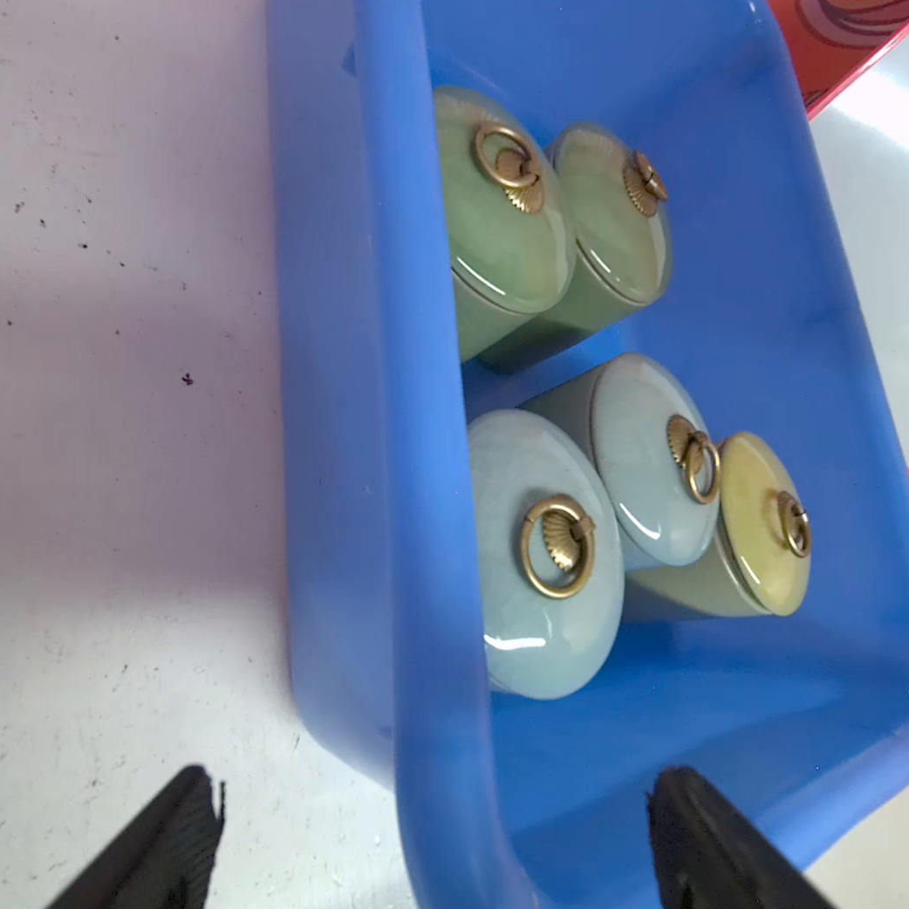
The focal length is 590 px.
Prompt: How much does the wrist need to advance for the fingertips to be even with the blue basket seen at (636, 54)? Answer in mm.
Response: 363 millimeters

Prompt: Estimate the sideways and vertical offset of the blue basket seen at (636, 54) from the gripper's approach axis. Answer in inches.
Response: Right: 4.9 inches; up: 5.4 inches

